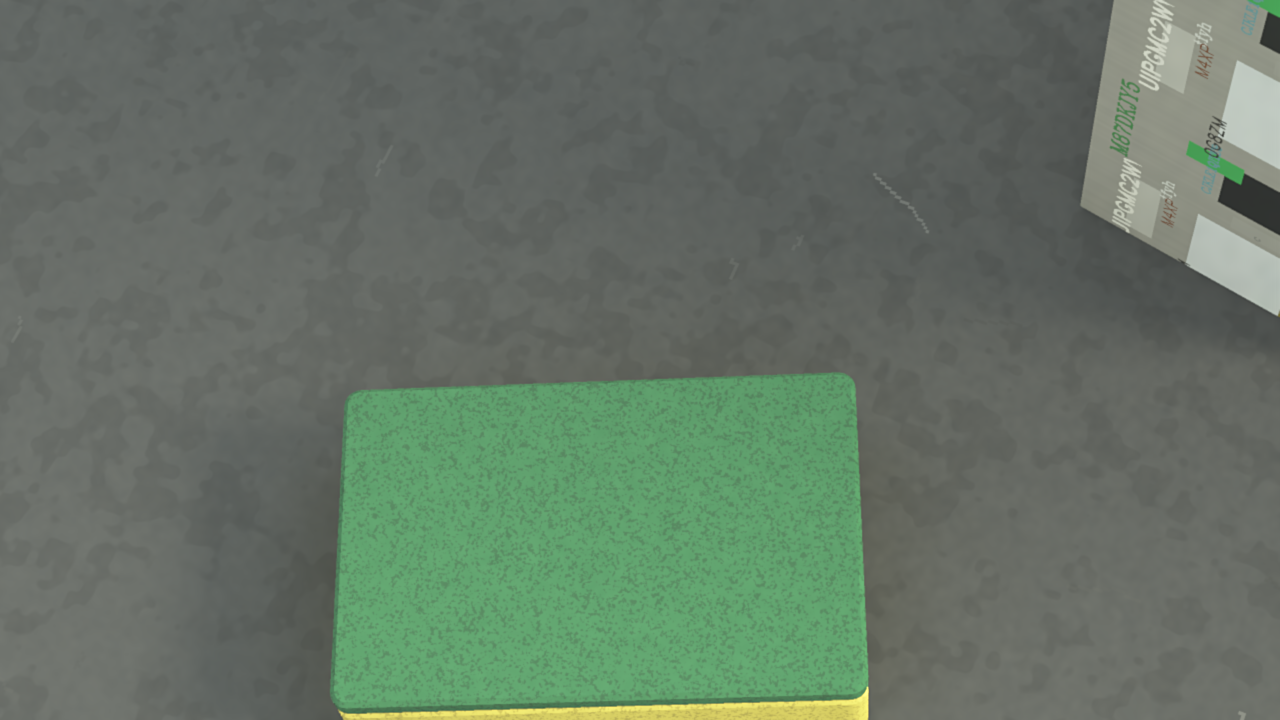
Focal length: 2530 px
Q: distance between point (385, 581) and point (562, 587) (centimetres)?
3.7
Give me the range from the camera to point (1246, 208). (Unit: centimetres)
54.1
How far off is the sponge at pixel (602, 552) from whoever took this picture (centimetres)?
52.7
